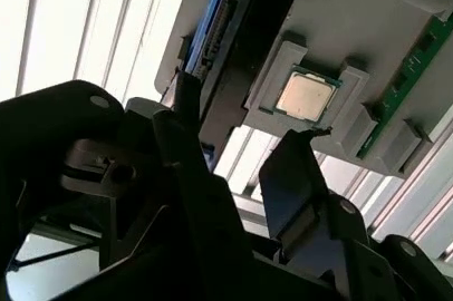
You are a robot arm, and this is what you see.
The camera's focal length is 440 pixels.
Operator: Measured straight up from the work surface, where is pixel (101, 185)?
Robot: 8.7 in
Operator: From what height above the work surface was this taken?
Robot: 11.9 in
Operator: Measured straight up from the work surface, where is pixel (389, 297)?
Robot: 9.6 in
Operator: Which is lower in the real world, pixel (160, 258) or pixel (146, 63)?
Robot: pixel (146, 63)
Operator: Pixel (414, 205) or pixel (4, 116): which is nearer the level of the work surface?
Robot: pixel (414, 205)
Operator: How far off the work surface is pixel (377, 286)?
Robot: 9.5 in
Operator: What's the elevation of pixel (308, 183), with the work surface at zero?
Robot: 7.9 in
